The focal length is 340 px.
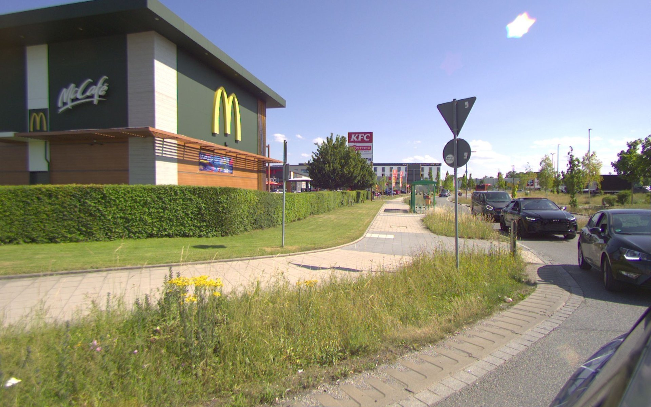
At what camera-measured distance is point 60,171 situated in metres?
17.2

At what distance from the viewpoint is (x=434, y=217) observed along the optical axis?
1760 cm

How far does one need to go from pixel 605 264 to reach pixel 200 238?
10320 mm

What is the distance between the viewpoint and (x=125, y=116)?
16261mm

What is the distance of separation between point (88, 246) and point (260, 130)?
770 inches

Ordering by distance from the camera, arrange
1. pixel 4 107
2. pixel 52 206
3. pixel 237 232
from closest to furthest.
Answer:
1. pixel 52 206
2. pixel 237 232
3. pixel 4 107

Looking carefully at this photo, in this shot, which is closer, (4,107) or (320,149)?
(4,107)

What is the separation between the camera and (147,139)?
52.4 feet

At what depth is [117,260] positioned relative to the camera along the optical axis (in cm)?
710

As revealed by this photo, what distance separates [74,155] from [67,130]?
95.5 inches

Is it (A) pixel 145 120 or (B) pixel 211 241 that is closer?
(B) pixel 211 241

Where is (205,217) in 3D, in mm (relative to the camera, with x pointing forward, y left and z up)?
(11371, 3887, -581)

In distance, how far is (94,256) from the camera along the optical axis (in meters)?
7.62

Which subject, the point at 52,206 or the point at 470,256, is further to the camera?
the point at 52,206

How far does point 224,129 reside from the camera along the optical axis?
21948mm

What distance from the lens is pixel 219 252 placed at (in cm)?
831

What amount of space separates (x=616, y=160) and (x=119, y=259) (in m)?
45.5

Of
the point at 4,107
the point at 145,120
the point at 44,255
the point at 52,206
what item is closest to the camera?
the point at 44,255

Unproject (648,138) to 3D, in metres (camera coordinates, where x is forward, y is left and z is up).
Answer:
(30.62, -29.74, 5.36)

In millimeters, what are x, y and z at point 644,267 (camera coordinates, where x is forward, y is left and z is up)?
(5314, -5107, -1026)

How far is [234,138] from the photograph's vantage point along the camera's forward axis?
23.4 meters

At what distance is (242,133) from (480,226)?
17.2 m

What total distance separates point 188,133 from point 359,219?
1053cm
